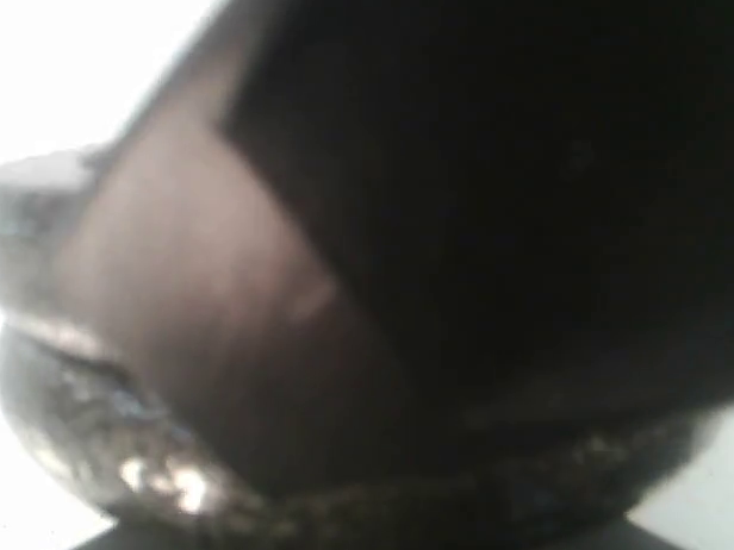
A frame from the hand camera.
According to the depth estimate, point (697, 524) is 18 centimetres from the camera.
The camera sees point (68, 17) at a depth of 17 centimetres.
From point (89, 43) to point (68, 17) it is 1 centimetre.
